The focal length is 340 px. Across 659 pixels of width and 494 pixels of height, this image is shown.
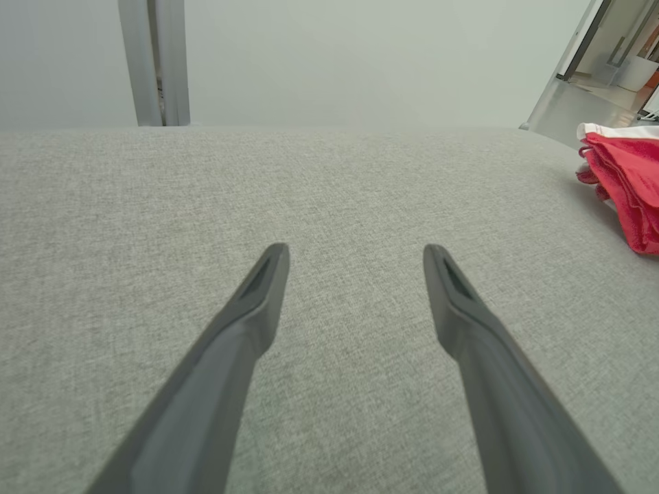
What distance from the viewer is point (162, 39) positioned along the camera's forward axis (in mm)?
458

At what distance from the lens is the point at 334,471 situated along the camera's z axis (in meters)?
0.102

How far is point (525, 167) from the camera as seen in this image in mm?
331

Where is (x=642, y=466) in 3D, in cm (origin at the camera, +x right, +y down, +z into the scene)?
(12.4, 8.8, 12.2)

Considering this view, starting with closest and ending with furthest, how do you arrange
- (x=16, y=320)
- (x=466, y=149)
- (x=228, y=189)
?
(x=16, y=320), (x=228, y=189), (x=466, y=149)

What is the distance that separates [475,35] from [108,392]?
85.6cm

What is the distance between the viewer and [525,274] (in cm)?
19.1

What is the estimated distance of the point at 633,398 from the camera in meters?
0.143

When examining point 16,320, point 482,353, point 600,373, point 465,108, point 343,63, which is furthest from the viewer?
point 465,108

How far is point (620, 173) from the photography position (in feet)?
0.881

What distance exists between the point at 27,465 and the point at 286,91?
59.6cm

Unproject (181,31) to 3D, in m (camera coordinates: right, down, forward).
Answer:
(-0.208, -0.304, 0.461)

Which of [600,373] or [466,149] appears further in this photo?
[466,149]

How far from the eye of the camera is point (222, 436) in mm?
65

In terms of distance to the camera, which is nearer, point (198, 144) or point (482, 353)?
point (482, 353)

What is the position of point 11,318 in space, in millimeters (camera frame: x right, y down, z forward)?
(-112, 25, 118)

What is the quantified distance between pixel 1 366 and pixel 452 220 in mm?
225

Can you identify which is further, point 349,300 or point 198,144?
point 198,144

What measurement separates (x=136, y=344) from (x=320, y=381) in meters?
0.066

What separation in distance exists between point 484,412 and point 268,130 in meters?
0.287

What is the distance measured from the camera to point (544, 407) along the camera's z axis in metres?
0.055

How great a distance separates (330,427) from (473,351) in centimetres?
6.4

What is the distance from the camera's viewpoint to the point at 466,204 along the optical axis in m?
0.239
